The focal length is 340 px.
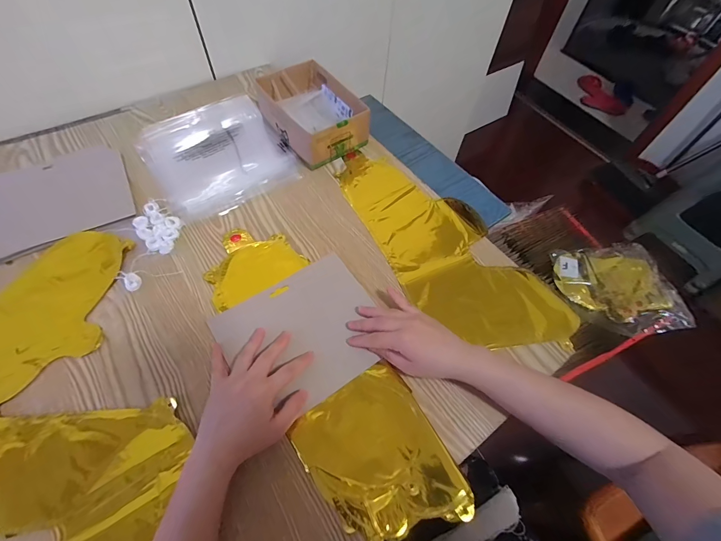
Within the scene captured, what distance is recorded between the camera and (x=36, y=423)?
1.176ft

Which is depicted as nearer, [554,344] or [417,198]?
[554,344]

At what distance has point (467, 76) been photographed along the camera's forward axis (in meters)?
1.300

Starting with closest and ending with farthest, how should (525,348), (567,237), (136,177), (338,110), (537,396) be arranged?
(537,396), (525,348), (136,177), (338,110), (567,237)

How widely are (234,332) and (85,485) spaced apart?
0.646 feet

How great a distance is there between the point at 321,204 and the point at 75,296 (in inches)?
13.78

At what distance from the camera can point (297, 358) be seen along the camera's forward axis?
1.331 feet

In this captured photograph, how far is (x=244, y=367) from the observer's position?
381 mm

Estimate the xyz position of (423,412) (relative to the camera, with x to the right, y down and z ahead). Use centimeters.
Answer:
(7.1, 16.2, 38.9)

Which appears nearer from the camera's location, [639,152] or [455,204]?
[455,204]

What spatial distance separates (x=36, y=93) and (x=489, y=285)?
2.623 feet

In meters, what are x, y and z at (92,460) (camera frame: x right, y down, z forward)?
(-0.270, 0.192, 0.344)

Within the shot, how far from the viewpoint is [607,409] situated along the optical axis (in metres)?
0.361

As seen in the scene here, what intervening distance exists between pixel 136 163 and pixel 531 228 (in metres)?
0.843

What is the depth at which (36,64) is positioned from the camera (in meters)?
0.552

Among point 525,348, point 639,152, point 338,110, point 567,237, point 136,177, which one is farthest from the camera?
point 639,152

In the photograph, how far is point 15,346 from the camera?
15.78 inches

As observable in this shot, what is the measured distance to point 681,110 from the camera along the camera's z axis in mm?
1540

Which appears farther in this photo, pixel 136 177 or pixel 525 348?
pixel 136 177

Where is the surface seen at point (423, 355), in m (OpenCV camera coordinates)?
(0.072, 0.096, 0.385)

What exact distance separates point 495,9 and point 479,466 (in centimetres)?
130.9

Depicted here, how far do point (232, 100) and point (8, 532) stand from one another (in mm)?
679

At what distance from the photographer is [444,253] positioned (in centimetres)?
51.0
